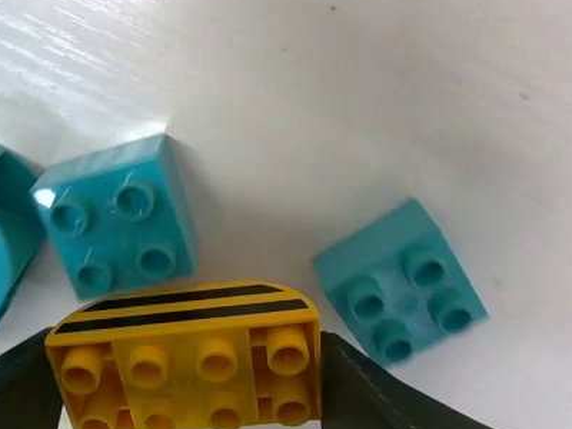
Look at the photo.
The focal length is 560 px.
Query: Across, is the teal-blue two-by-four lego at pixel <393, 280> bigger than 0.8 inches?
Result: yes
